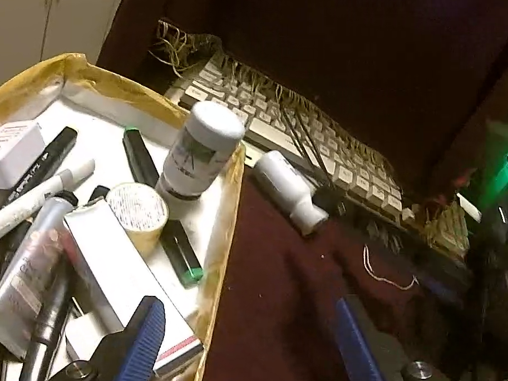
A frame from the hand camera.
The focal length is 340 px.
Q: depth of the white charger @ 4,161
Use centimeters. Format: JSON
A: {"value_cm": 17.5}
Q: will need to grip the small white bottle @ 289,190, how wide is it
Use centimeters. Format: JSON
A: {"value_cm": 3.7}
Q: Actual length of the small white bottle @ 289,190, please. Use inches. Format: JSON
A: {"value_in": 3.4}
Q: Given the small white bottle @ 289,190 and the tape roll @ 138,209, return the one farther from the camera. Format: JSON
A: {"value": "small white bottle"}
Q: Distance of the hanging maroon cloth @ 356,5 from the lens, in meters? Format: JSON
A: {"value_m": 0.313}
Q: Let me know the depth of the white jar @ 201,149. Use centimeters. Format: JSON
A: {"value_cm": 20.5}
